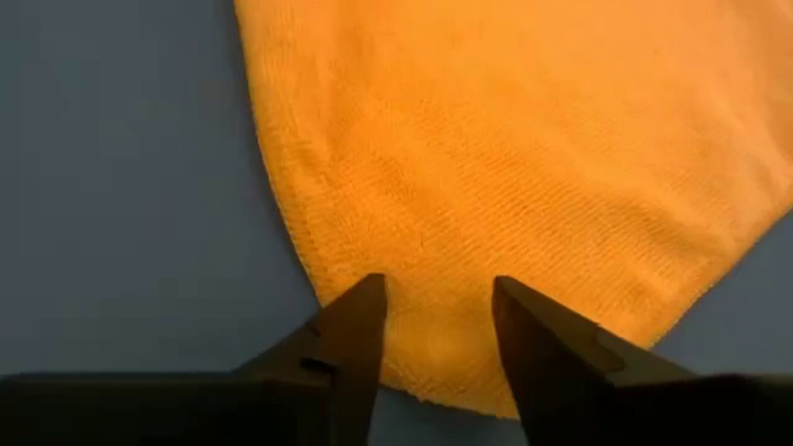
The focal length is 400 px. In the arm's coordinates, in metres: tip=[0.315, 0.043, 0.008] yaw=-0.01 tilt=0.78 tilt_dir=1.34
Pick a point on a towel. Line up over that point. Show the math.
Towel: at (521, 148)
Going straight down, the gripper lands at: (425, 301)
Offset right in the picture ≈ 0.036 m
Offset up in the picture ≈ 0.055 m
Picture right, in the arm's axes = (cos(yaw), sin(yaw)) = (cos(-0.01), sin(-0.01)) = (1.000, -0.010)
Picture up, in the arm's axes = (-sin(yaw), cos(yaw)) = (0.010, 1.000)
Move = offset right · picture right + offset up · picture up = 0.036 · (1.000, -0.010) + 0.055 · (0.010, 1.000) = (0.037, 0.055) m
New position = tip + move = (0.315, 0.043) + (0.037, 0.055) = (0.352, 0.098) m
Distance to move = √(0.037² + 0.055²) = 0.066 m
Lined up to begin with (within 0.02 m)? 0.066 ≥ 0.02, so no
